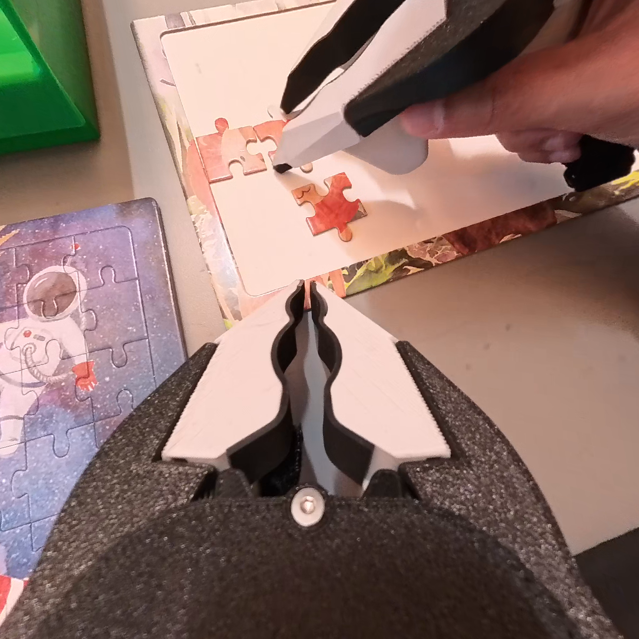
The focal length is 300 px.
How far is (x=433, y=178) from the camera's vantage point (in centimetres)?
17.9

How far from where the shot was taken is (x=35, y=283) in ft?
0.461

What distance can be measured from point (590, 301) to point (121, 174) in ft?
0.886

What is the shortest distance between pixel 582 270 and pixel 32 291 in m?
0.290

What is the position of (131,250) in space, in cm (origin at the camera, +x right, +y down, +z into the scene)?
(-9.7, -3.6, 15.0)

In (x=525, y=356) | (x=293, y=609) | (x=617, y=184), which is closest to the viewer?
(x=293, y=609)

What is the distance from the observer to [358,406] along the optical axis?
75mm

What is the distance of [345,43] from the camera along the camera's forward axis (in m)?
0.140

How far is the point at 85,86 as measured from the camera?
0.517 ft

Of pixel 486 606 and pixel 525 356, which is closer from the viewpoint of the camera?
pixel 486 606

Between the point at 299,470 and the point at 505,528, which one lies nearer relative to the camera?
the point at 505,528

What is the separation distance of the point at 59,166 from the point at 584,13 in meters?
0.239

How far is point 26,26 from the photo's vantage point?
4.14 inches

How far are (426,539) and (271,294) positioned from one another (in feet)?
0.405

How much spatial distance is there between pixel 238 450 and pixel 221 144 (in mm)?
174

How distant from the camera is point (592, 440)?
0.153m

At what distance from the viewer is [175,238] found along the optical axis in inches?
6.17

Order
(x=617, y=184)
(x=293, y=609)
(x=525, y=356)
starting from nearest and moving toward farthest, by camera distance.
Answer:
(x=293, y=609)
(x=525, y=356)
(x=617, y=184)

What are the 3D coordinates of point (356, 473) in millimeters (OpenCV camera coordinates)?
(9, 38, 75)

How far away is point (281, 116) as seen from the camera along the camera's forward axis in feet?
0.587

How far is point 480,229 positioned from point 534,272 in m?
0.038

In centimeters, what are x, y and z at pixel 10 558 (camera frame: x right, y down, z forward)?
(-12.1, 9.3, 11.5)

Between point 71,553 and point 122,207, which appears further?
point 122,207
